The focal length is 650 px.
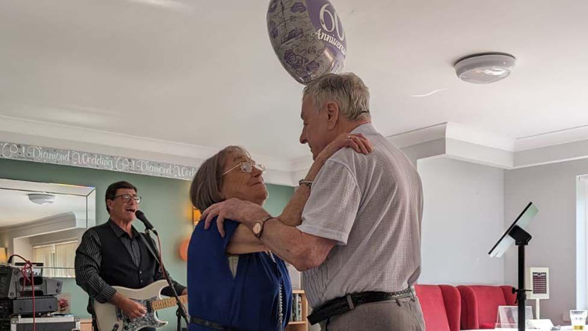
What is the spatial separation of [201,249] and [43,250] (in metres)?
5.02

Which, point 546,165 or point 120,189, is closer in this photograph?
point 120,189

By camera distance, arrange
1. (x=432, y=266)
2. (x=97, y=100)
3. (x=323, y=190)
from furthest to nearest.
(x=432, y=266)
(x=97, y=100)
(x=323, y=190)

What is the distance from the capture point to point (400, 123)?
632 centimetres

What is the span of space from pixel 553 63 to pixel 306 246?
143 inches

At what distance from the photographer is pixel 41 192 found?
6.47 m

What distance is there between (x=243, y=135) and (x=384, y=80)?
228 centimetres

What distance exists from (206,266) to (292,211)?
16.4 inches

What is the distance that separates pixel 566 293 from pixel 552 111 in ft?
7.02

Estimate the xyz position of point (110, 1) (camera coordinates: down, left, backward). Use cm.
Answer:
(-89, 100, -356)

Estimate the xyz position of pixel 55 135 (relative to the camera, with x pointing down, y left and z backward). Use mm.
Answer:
(-300, 2379, -6500)

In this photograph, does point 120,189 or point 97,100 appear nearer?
point 120,189

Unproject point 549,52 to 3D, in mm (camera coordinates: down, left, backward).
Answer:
(-754, -1707, -4367)

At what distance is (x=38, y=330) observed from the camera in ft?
14.2

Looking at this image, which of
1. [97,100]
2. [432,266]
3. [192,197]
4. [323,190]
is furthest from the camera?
[432,266]

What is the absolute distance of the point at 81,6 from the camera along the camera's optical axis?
11.9 feet

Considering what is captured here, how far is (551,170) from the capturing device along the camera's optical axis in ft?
23.5

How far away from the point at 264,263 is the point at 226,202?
9.1 inches

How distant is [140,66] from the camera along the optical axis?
464cm

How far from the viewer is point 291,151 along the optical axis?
774 centimetres

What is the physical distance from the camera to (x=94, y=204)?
6.78 meters

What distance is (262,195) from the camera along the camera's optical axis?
2.21 metres

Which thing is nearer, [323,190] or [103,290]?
[323,190]
